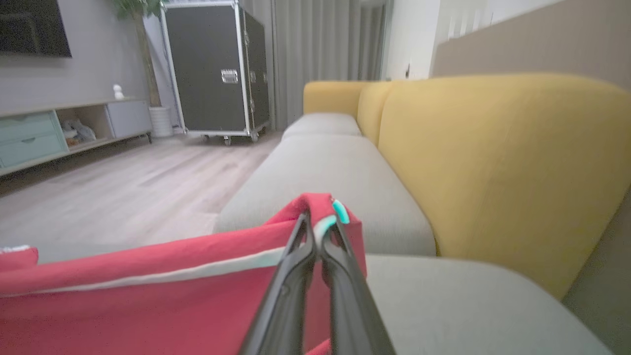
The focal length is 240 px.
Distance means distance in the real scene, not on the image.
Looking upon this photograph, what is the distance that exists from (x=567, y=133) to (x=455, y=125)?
0.699 feet

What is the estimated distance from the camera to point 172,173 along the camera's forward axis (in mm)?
1833

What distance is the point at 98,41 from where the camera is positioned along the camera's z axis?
225.8cm

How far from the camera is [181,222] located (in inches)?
48.16

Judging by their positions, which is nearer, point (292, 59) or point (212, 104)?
point (212, 104)

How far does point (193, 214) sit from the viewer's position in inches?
51.06

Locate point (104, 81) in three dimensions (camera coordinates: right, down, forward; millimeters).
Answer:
(-2131, -1167, 2360)

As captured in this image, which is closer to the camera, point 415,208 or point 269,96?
point 415,208

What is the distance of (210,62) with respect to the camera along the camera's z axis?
223.5 centimetres

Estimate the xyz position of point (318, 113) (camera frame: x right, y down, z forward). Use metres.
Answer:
(0.021, -0.864, 2.517)

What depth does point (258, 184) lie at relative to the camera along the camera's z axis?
29.88 inches

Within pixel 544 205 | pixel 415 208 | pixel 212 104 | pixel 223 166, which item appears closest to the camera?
pixel 544 205

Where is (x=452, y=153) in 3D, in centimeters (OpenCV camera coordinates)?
(32.6, -10.4, 58.0)

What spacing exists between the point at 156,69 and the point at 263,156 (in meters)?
2.013

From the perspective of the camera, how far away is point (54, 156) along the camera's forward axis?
1.684 meters

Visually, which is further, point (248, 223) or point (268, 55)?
point (268, 55)

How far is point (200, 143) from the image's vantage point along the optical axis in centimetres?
266.8

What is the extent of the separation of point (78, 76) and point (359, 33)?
2992 mm

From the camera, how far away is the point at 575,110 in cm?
40.1

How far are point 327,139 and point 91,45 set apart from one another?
261.7cm

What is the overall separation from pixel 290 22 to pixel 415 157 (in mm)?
3039

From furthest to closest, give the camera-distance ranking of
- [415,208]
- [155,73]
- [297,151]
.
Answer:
[155,73]
[297,151]
[415,208]

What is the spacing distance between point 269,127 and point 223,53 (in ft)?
4.377
